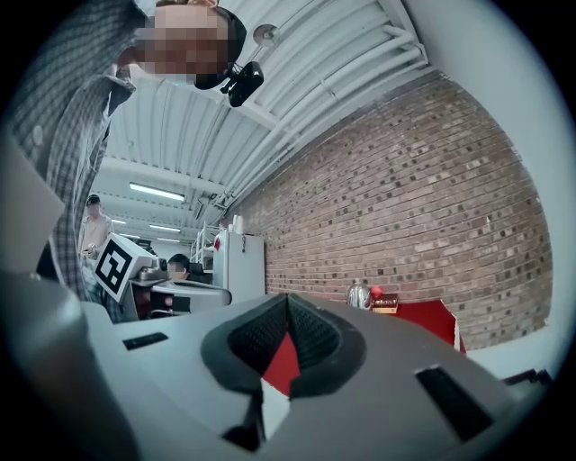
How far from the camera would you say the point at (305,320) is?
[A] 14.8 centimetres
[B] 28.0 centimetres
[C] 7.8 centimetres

[C]

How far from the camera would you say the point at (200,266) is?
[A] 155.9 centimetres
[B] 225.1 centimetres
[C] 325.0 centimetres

[A]

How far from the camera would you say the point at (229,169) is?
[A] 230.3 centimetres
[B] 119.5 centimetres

[A]

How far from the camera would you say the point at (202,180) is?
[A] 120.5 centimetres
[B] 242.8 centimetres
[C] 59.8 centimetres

[B]

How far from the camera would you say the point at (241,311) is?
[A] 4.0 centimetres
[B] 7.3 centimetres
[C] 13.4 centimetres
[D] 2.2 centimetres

[B]

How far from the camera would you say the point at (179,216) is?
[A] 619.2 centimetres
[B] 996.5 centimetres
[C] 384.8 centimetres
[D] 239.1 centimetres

[C]

